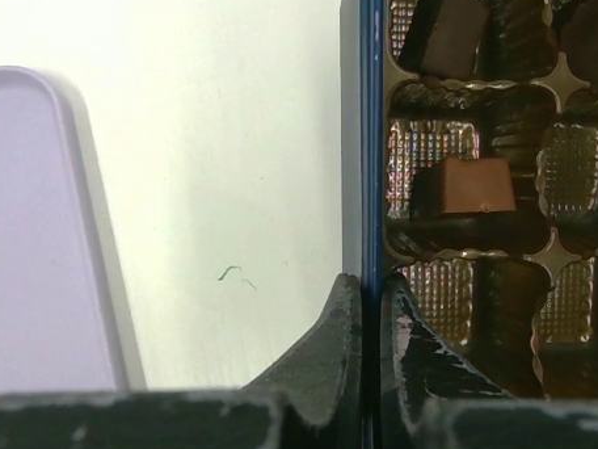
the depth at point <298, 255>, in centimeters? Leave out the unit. 25.7
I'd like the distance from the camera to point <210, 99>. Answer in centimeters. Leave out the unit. 28.7
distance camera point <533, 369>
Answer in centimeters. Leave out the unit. 16.9
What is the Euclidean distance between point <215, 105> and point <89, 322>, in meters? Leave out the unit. 0.115
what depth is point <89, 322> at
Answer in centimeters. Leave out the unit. 26.7
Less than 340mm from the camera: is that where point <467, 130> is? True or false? true
